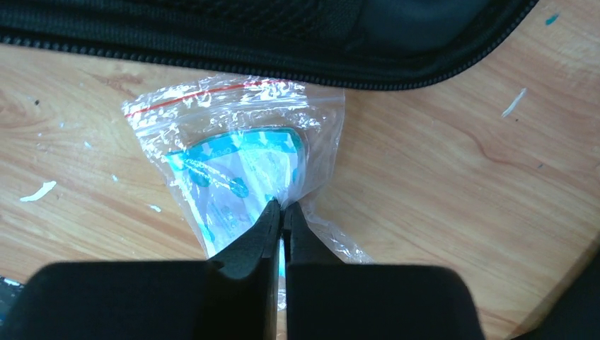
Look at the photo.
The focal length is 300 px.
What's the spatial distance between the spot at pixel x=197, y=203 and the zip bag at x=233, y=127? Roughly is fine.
5 cm

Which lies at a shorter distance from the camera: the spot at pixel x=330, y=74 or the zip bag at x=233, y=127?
The spot at pixel x=330, y=74

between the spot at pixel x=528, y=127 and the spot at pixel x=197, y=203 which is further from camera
The spot at pixel x=197, y=203

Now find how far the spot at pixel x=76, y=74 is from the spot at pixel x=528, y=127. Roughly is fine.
19 cm

